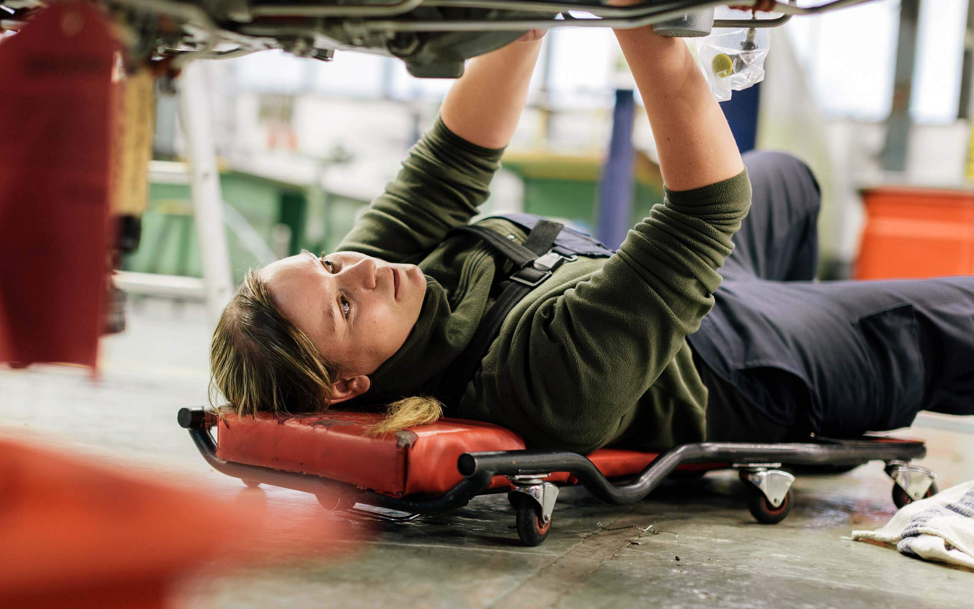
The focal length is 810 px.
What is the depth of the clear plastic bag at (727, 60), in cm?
113.3
